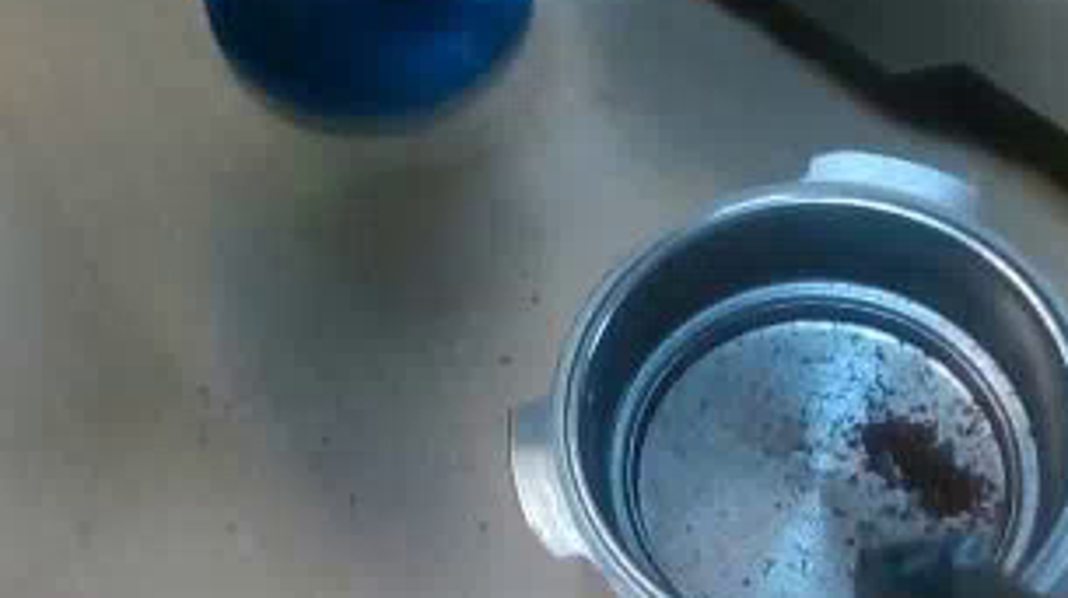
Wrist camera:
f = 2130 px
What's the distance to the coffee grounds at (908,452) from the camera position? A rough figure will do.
25 cm
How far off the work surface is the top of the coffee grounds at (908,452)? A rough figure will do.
5 cm
